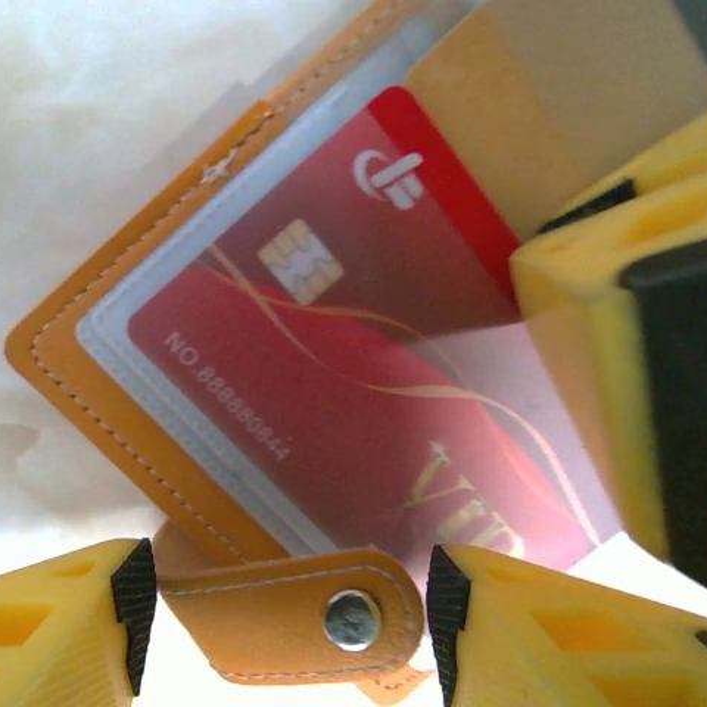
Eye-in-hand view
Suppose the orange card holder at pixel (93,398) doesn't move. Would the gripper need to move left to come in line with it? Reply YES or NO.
YES
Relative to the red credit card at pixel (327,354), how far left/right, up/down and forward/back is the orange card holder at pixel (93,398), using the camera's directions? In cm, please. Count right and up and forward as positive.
-3.7, -0.7, 0.2
